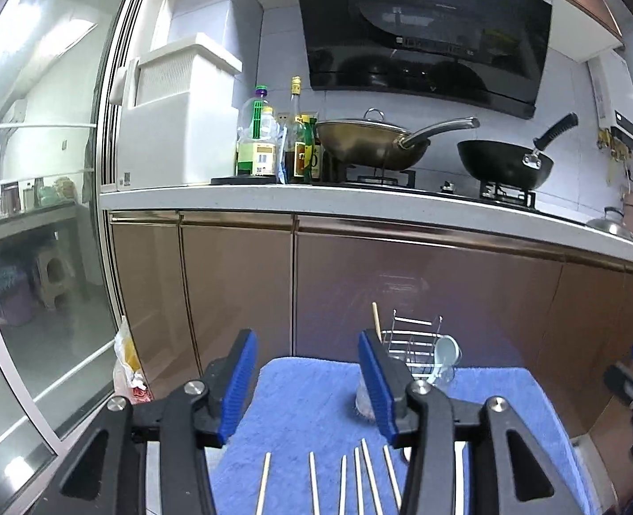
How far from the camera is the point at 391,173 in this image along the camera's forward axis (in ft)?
2.36

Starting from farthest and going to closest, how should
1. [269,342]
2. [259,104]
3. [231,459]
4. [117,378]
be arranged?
[117,378]
[259,104]
[269,342]
[231,459]

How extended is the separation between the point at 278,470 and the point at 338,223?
0.40 m

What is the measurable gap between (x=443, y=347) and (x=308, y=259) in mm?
276

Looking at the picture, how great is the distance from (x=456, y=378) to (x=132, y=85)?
1006mm

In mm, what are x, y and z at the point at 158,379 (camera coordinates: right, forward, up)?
(-495, 693, -382)

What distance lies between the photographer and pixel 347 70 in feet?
2.58

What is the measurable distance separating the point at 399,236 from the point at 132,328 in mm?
757

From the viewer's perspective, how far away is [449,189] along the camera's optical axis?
0.54m

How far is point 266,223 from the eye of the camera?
1.603 ft

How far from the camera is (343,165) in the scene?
782 millimetres

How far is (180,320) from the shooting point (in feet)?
1.96

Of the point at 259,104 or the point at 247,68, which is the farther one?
the point at 247,68

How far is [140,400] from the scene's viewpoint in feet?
2.32

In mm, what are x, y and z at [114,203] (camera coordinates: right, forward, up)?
(-506, 541, 140)

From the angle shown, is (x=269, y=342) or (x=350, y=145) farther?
(x=350, y=145)

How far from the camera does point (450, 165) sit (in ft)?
2.93

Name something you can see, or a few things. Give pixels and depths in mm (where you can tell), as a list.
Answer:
- plastic bag [128, 365]: 698 mm
- glass sliding door [32, 231]
- holder [418, 351]: 496 mm
